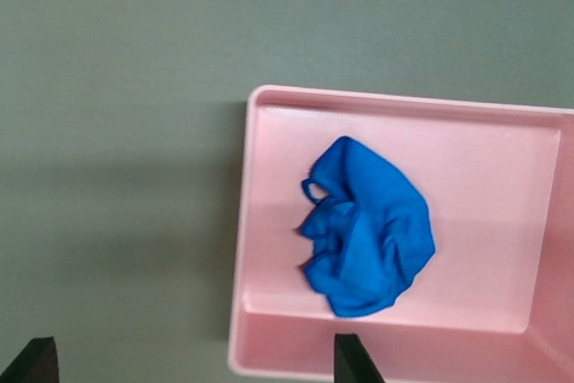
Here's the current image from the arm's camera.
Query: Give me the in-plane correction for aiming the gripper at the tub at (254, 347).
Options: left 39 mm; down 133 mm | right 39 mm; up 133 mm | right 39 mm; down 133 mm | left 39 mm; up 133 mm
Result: right 39 mm; down 133 mm
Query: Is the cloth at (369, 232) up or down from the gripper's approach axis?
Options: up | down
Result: down
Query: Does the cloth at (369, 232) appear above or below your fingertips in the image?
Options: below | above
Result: above
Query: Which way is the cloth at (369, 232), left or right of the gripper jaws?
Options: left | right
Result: right
